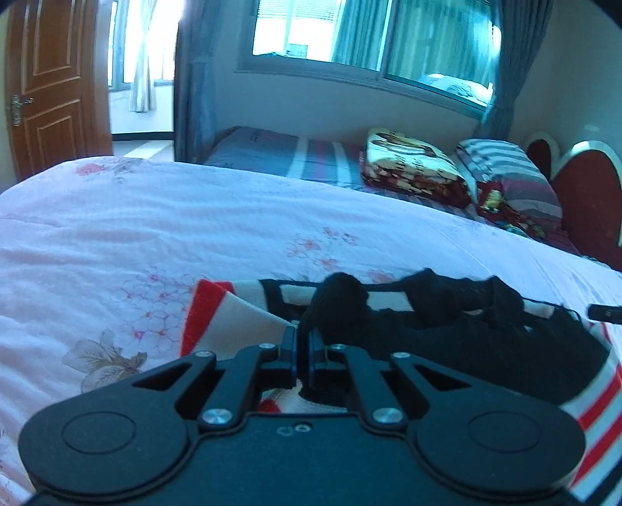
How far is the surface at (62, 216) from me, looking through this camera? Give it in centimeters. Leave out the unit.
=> 25.9
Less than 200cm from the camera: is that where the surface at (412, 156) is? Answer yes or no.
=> yes
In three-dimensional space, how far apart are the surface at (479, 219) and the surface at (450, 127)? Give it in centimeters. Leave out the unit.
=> 82.1
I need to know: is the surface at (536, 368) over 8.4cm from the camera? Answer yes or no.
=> yes
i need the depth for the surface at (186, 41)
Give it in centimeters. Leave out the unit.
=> 117.2
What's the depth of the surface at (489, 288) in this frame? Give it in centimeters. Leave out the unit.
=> 26.2
